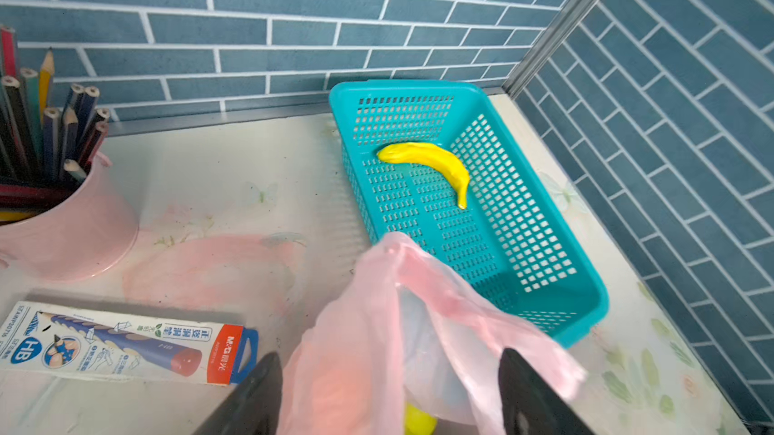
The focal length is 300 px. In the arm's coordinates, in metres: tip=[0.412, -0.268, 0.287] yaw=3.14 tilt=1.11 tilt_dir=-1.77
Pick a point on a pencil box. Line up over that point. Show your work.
Pencil box: pixel (115, 343)
Spot straight below the gripper: (285, 403)
Error right in the picture ≈ -0.155 m
Error up in the picture ≈ 0.041 m
Picture right, in the arm's axes = (cos(yaw), sin(yaw)) = (cos(3.14), sin(3.14)) = (-1.000, 0.002)
Picture up, in the arm's axes = (-sin(yaw), cos(yaw)) = (-0.002, -1.000)
Move = error right × picture right + error up × picture up = -0.155 × (-1.000, 0.002) + 0.041 × (-0.002, -1.000) = (0.155, -0.041) m
New position = tip + move = (0.412, -0.268) + (0.155, -0.041) = (0.567, -0.309) m
Length of the move = √(0.155² + (-0.041)²) = 0.160 m
Lined up before the move (within 0.02 m)? 0.160 ≥ 0.02, so no
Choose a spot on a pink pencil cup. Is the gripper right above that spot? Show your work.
Pink pencil cup: pixel (58, 239)
Spot straight below the gripper: (285, 403)
Error right in the picture ≈ -0.196 m
Error up in the picture ≈ 0.097 m
Picture right, in the arm's axes = (cos(yaw), sin(yaw)) = (cos(3.14), sin(3.14)) = (-1.000, 0.002)
Picture up, in the arm's axes = (-sin(yaw), cos(yaw)) = (-0.002, -1.000)
Move = error right × picture right + error up × picture up = -0.196 × (-1.000, 0.002) + 0.097 × (-0.002, -1.000) = (0.196, -0.097) m
New position = tip + move = (0.412, -0.268) + (0.196, -0.097) = (0.608, -0.365) m
Length of the move = √(0.196² + (-0.097)²) = 0.219 m
Lined up (within 0.02 m)? 0.219 ≥ 0.02, so no
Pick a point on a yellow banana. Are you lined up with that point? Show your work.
Yellow banana: pixel (429, 160)
Spot straight below the gripper: (285, 403)
Error right in the picture ≈ 0.168 m
Error up in the picture ≈ 0.306 m
Picture right, in the arm's axes = (cos(yaw), sin(yaw)) = (cos(3.14), sin(3.14)) = (-1.000, 0.002)
Picture up, in the arm's axes = (-sin(yaw), cos(yaw)) = (-0.002, -1.000)
Move = error right × picture right + error up × picture up = 0.168 × (-1.000, 0.002) + 0.306 × (-0.002, -1.000) = (-0.169, -0.306) m
New position = tip + move = (0.412, -0.268) + (-0.169, -0.306) = (0.243, -0.574) m
Length of the move = √((-0.169)² + (-0.306)²) = 0.350 m
Lined up (within 0.02 m)? 0.350 ≥ 0.02, so no
